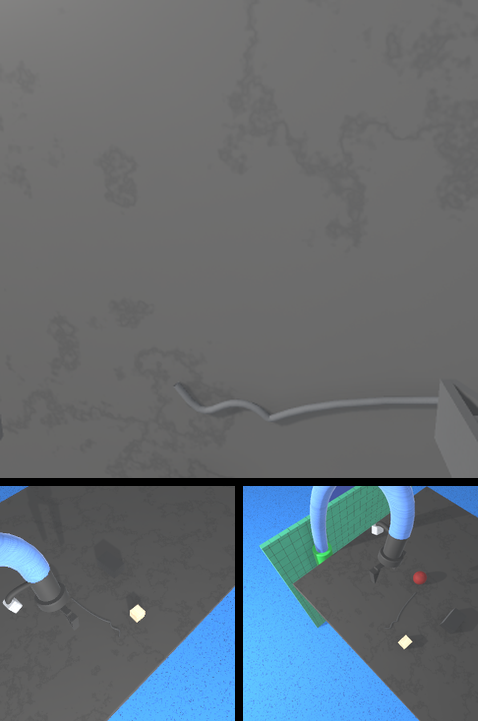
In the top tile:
Work out how far the point at x=52, y=311 is from the camera's viewpoint. Round it. Tell me briefly.
That's 35 cm.
Which has the lower depth value, the point at x=14, y=255 or the point at x=303, y=109? Tell me briefly.
The point at x=303, y=109, I think.
Give me the depth of the point at x=16, y=157. Round it. Tell me briefly.
Around 32 cm.
Give the depth of the point at x=381, y=432 relative to the camera. Round it. Tell me briefly.
Close to 32 cm.
